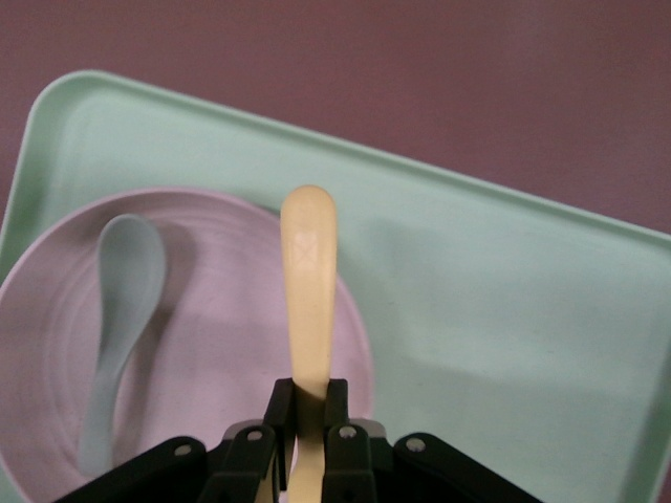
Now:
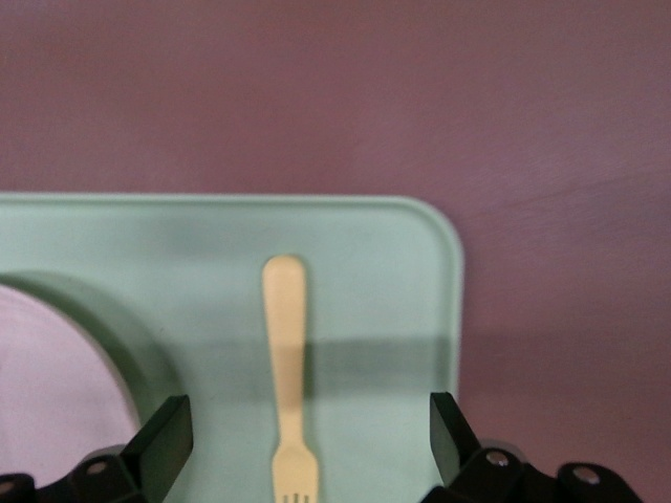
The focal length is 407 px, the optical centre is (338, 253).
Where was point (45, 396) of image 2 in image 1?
[255, 342]
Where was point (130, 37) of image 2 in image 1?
[454, 15]
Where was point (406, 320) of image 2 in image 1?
[637, 354]
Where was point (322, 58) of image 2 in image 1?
[631, 91]
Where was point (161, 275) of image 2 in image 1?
[416, 250]
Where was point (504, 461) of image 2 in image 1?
on the gripper
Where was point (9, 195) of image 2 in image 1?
[291, 129]
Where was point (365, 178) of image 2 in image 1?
[636, 213]
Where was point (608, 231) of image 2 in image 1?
out of view
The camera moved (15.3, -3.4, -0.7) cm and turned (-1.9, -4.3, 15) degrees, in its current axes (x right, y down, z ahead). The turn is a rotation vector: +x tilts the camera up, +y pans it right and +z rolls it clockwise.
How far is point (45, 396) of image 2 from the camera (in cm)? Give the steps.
In image 1: (255, 342)
Lens distortion: small
Without the rotation = (255, 342) rotated by (1.9, 4.3, -15) degrees = (310, 341)
Parallax in x = 310 - 45 = 265 px
Pixels from centre = 310 - 338 = -28 px
Depth = (focal length * move right - pixels from centre * move ahead) / parallax = (407 * 15.3 - (-28) * (-0.7)) / 265 = (6227.1 - 19.6) / 265 = 6207.5 / 265 = 23.4 cm
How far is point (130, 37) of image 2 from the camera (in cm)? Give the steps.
In image 1: (454, 15)
Lens distortion: small
Without the rotation = (454, 15) rotated by (1.9, 4.3, -15) degrees = (419, -35)
Parallax in x = 419 - 130 = 289 px
Pixels from centre = 419 - 338 = 81 px
Depth = (focal length * move right - pixels from centre * move ahead) / parallax = (407 * 15.3 - 81 * (-0.7)) / 289 = (6227.1 - (-56.7)) / 289 = 6283.8 / 289 = 21.7 cm
